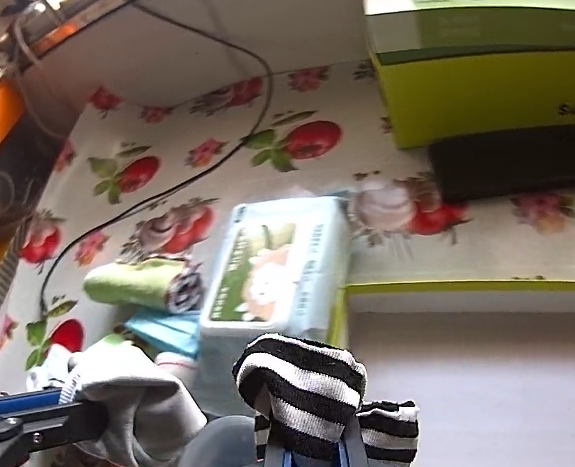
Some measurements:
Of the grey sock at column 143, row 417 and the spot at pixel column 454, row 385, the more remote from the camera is the spot at pixel column 454, row 385.
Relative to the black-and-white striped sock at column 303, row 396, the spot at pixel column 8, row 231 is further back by 536 mm.
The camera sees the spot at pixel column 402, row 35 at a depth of 318 mm.
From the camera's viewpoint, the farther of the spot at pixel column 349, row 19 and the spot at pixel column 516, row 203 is the spot at pixel column 349, row 19.
